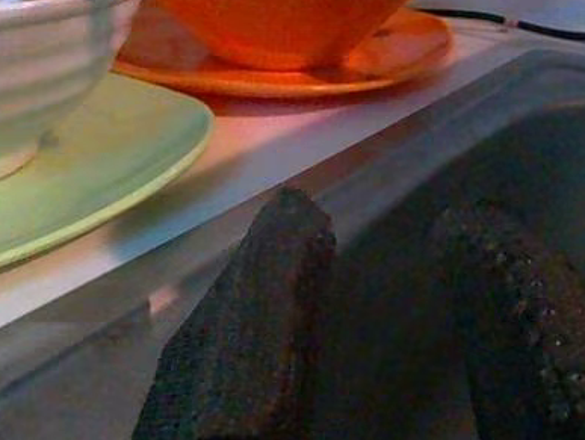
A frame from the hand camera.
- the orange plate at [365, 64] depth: 0.338 meters.
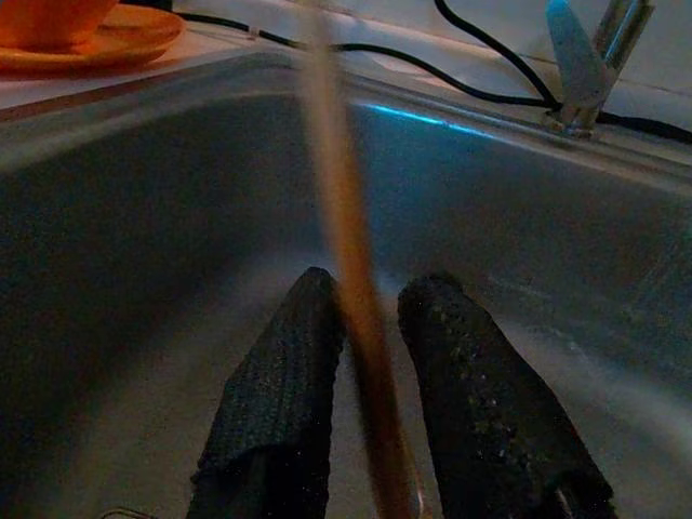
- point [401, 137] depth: 0.319 meters.
